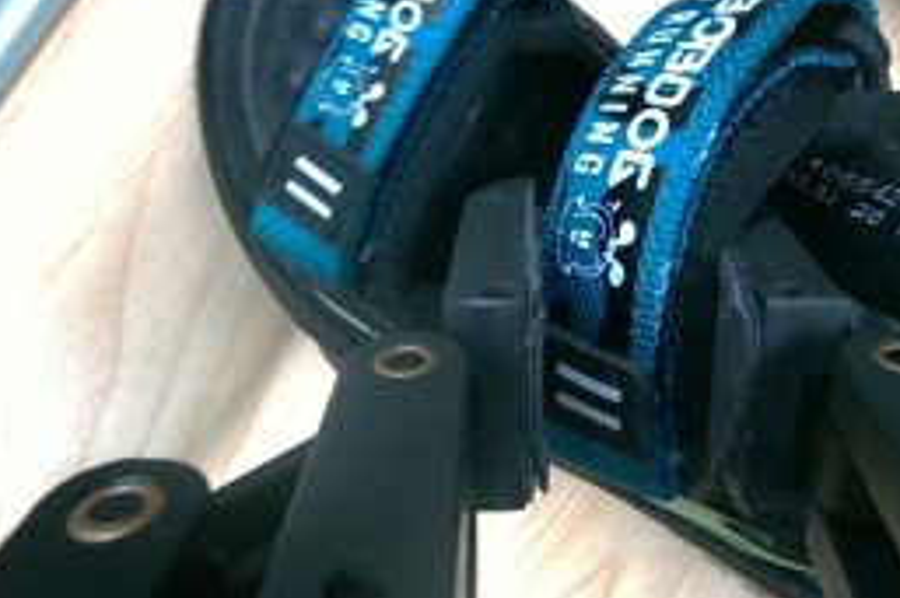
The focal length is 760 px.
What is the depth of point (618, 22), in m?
0.169
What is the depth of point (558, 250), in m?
0.099
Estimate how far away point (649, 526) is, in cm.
16.6
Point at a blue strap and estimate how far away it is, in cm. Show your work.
Location: (425, 5)
Opposite edges: (338, 39), (435, 96)
Size in pixels = √((435 − 338)² + (96 − 39)²) = 113 px
True size ≈ 1.9 cm
Depth = focal length × true size / size in pixels = 760 × 1.9 / 113 = 12.8 cm
